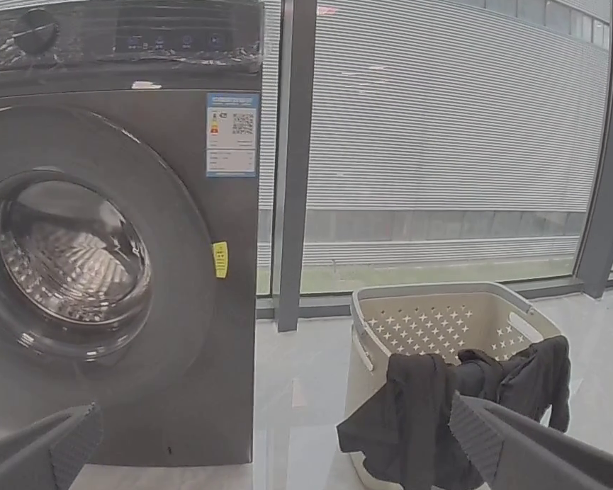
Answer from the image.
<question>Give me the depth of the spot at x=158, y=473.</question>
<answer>638 millimeters</answer>
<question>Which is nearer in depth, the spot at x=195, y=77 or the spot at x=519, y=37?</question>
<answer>the spot at x=195, y=77</answer>
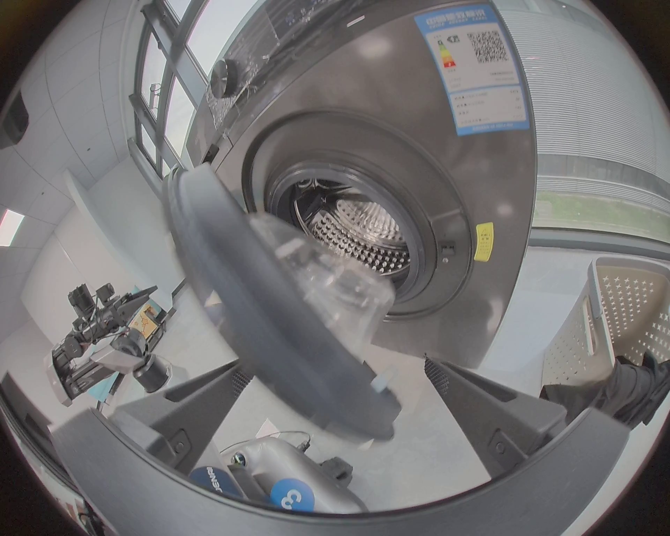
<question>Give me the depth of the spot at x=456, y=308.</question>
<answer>266 millimeters</answer>
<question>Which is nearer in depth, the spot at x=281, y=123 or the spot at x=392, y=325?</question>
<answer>the spot at x=281, y=123</answer>
